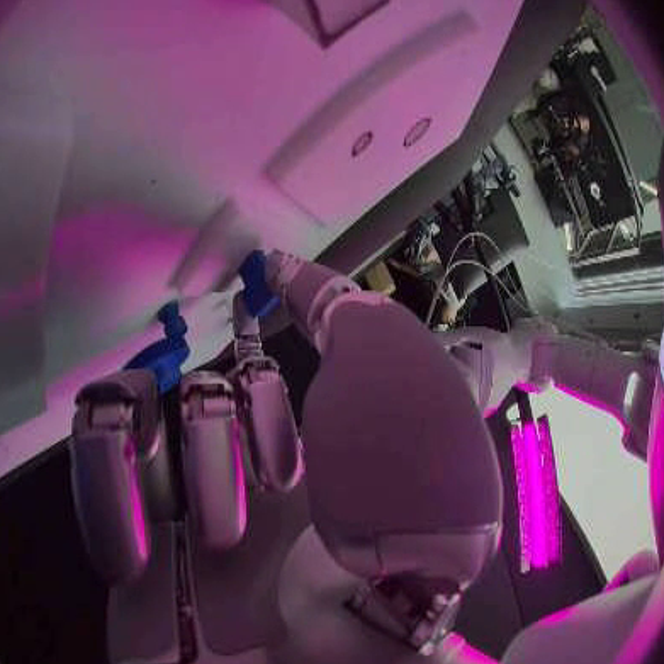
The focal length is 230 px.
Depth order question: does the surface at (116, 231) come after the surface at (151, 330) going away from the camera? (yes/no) no
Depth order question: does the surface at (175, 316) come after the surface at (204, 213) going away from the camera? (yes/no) yes
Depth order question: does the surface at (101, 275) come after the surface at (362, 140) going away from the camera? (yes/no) no
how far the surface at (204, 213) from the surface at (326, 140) roughly 5.5 cm
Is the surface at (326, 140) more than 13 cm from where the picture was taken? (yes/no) no
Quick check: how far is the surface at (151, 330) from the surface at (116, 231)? roughly 8.4 cm
